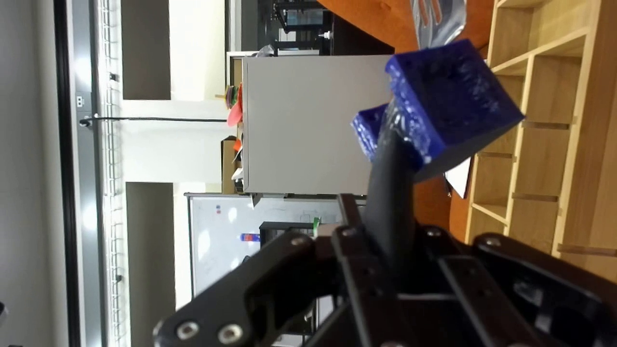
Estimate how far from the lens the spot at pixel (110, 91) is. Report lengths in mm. About 2238 mm from the camera.
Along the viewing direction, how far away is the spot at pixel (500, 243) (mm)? 119 mm or so.
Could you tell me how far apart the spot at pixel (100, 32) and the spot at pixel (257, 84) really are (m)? roughly 1.659 m
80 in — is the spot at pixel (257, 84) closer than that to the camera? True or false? True
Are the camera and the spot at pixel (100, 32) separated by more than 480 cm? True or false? False
